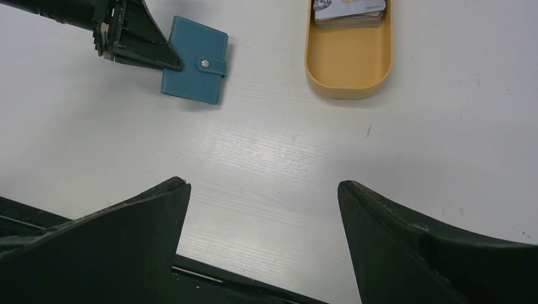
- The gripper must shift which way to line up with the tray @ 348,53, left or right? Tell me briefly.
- The tray @ 348,53 is positioned to the gripper's right.
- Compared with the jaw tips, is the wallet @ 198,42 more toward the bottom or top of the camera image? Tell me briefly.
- The wallet @ 198,42 is closer to the top edge than the jaw tips.
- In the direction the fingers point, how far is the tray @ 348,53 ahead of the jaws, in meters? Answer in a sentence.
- Along the tool axis, the tray @ 348,53 sits beyond the tool tip by 0.253 meters.
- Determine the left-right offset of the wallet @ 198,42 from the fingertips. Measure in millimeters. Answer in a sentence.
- To line the gripper up with the wallet @ 198,42, it needs to move 90 millimeters to the left.
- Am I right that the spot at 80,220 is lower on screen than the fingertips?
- Yes.
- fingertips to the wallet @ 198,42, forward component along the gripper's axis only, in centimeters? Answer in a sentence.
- Ignoring sideways offset, the wallet @ 198,42 is ahead of the fingertips along the approach axis by 26.5 centimeters.
